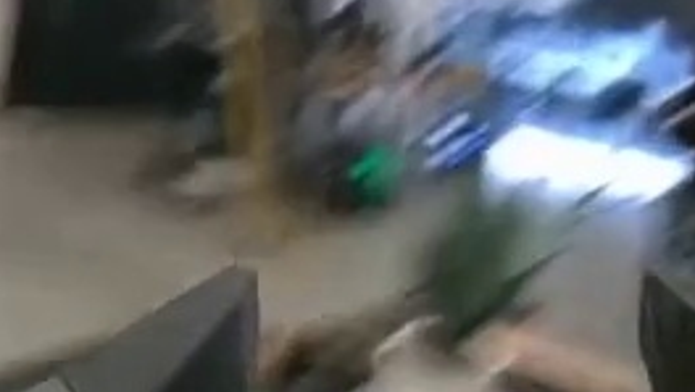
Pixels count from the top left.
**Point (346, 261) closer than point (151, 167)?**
Yes

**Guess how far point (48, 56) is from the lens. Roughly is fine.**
4.1 meters

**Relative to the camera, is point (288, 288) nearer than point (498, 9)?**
Yes

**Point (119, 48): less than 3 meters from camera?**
No

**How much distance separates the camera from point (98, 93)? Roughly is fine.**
4.2 meters

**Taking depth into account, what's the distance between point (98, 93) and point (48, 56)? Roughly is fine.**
0.3 meters

